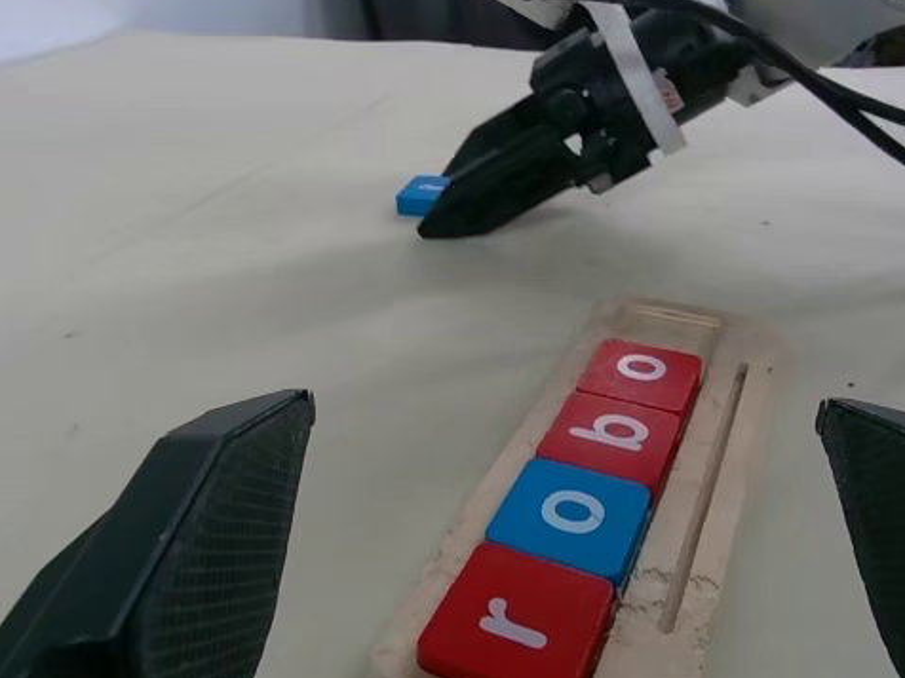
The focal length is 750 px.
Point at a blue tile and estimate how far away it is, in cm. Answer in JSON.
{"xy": [563, 513], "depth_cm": 17.7}
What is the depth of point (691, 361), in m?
0.236
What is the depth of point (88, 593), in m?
0.059
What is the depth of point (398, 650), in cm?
15.4
